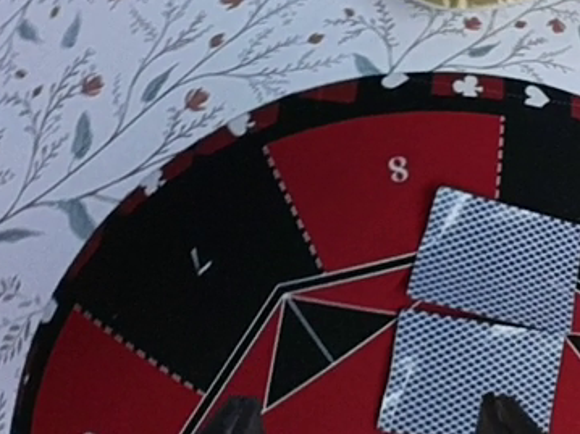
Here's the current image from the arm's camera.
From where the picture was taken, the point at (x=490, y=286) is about 26 centimetres away.
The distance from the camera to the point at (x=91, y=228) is 30 centimetres.
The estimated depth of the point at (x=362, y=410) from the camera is 26 centimetres.
